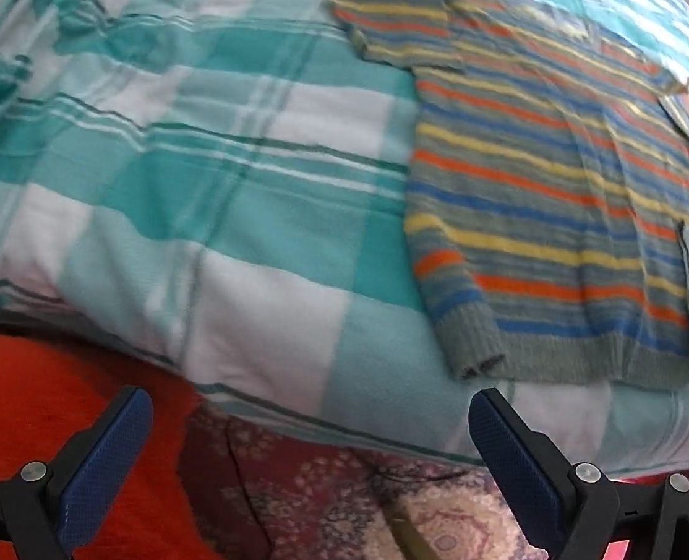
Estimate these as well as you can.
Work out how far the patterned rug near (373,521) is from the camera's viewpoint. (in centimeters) Around 54.6 cm.
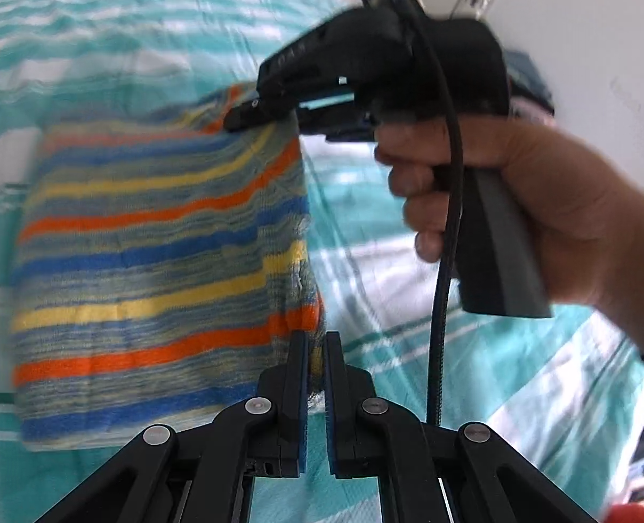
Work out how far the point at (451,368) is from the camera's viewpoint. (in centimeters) Around 23.0 cm.
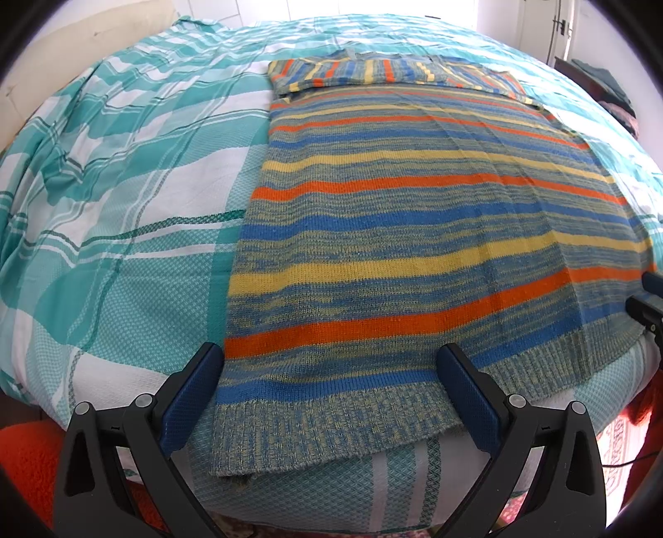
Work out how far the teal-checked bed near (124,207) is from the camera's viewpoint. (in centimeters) Around 16.3 cm.
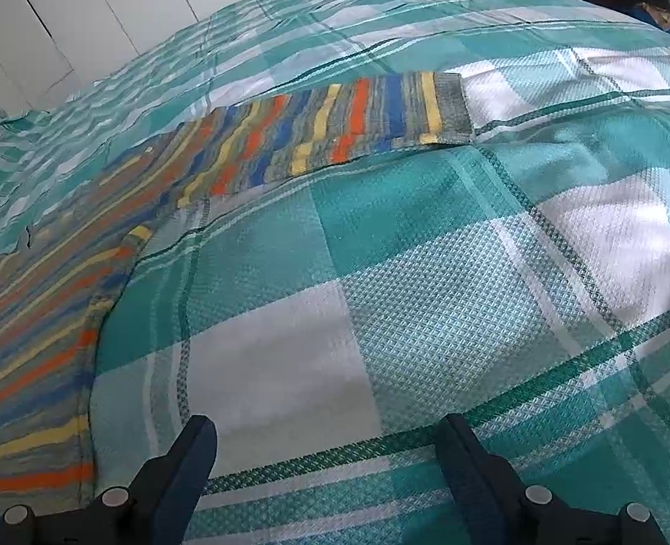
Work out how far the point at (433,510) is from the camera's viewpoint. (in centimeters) Around 9.0 cm.
